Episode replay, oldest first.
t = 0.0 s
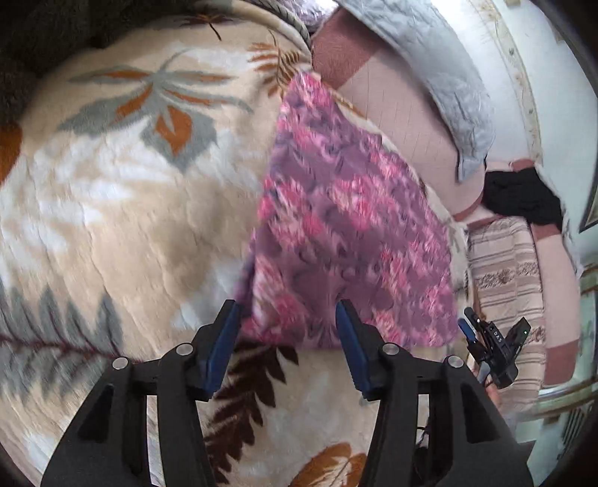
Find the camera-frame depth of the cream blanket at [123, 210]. About 9.1 centimeters.
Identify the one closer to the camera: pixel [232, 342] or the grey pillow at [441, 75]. Pixel [232, 342].
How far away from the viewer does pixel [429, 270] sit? About 32.1 centimeters.
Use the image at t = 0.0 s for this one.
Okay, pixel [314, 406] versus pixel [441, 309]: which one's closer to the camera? Pixel [314, 406].
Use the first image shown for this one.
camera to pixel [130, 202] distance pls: About 9.3 centimeters.
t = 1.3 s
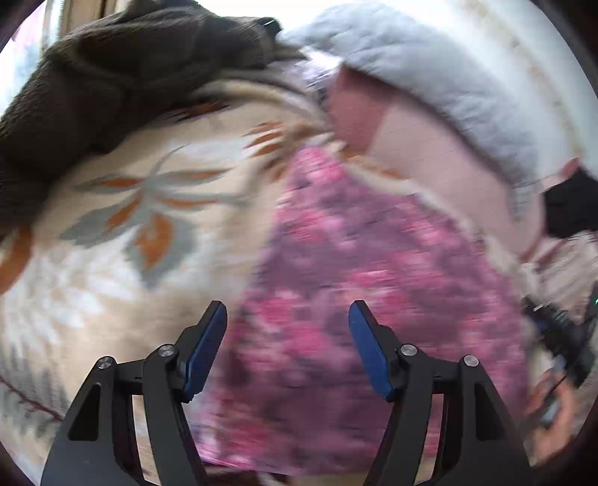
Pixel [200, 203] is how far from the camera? About 16.3 centimeters.
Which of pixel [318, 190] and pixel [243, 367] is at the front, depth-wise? Pixel [243, 367].
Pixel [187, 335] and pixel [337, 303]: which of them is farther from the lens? Pixel [337, 303].
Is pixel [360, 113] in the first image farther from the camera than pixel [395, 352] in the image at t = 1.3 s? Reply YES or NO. YES.
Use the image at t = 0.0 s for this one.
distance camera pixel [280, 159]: About 16.2 centimeters.
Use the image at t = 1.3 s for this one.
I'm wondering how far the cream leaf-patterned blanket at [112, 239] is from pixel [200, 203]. About 7.3 centimeters.
